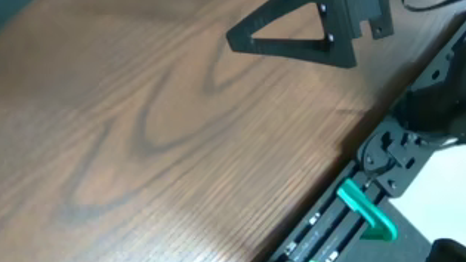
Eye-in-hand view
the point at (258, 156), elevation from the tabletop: 0.0 cm.
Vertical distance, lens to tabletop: 48.3 cm.
